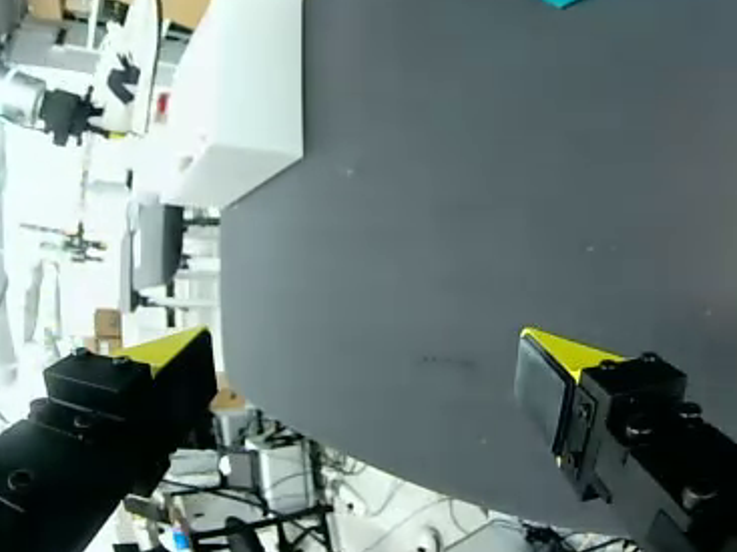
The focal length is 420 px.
Report the depth value at point (631,235). Measure in meters. -> 0.239 meters from the camera.
quick q: point (223,348) under 0.36 meters from the cam? -> no
camera distance: point (527,446) less than point (302,516)? -> yes
Could you check if point (595,3) is closer to the camera than 0.14 meters? -> no
Say whether point (115,318) sits closer to the lens than point (292,286) does. -> no
Please give distance of point (595,3) from point (302,516). Measure in meters. -> Approximately 2.224 meters.
